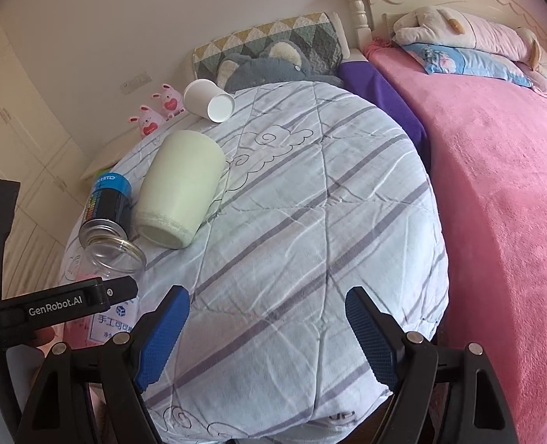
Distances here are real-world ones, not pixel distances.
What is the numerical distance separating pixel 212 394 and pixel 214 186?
0.616ft

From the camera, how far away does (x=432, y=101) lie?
0.49 metres

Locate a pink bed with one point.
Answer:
(504, 194)

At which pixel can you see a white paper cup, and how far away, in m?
[208, 99], 0.337 m

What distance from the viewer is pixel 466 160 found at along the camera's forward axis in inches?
14.09

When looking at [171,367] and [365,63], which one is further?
[365,63]

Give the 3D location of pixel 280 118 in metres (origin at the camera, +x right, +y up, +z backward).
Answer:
(0.011, 0.145, -0.314)

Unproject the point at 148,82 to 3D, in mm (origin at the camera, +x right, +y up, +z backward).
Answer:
(-749, 857, -1137)

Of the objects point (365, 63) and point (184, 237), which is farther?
point (365, 63)

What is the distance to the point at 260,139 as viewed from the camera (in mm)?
293

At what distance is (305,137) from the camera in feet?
0.89

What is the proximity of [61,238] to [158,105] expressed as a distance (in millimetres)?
1445

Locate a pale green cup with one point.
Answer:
[178,191]

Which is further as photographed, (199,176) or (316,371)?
(199,176)

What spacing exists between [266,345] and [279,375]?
0.073 feet

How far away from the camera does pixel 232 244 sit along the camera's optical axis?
0.663 feet

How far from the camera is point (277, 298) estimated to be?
16.0cm

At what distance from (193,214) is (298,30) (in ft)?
3.28

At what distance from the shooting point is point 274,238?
0.19 metres

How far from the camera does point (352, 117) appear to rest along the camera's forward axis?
27.2 centimetres
